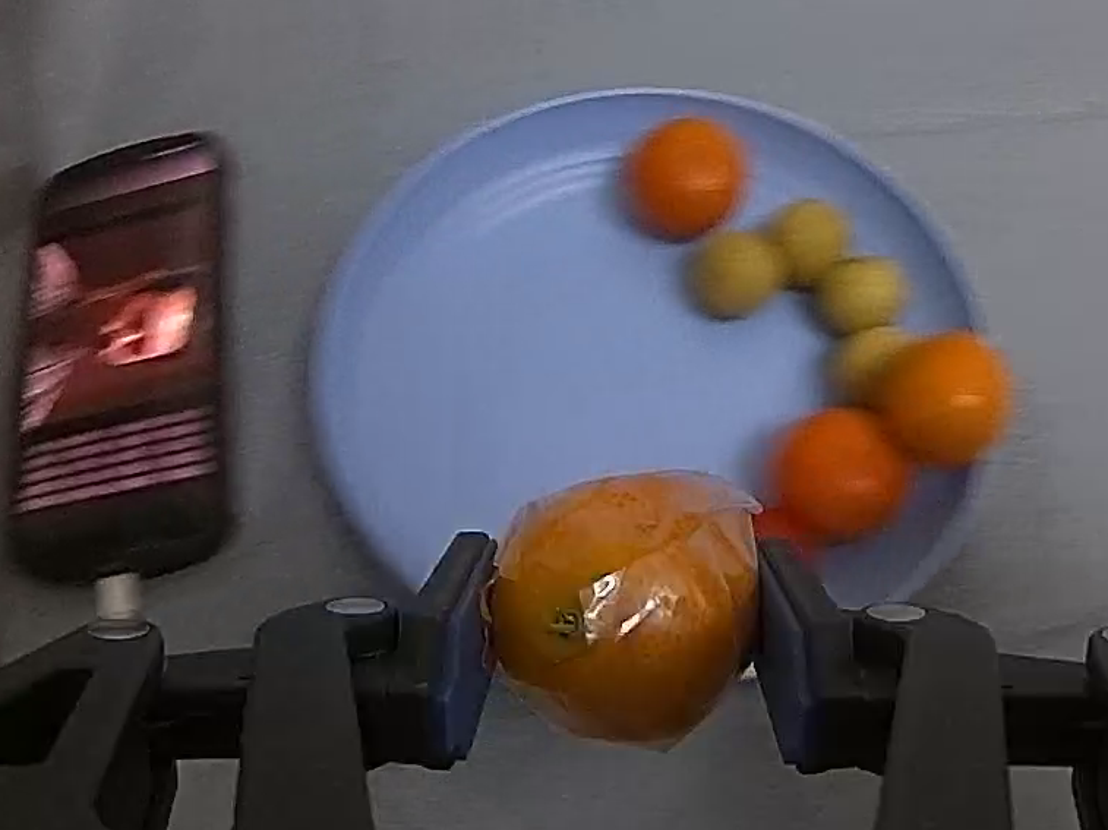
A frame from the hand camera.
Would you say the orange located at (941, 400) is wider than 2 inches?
No
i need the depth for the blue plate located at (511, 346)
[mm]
Approximately 328 millimeters.
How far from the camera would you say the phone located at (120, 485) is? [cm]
Roughly 29.4 centimeters from the viewpoint.
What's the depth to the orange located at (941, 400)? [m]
0.278 meters, roughly.
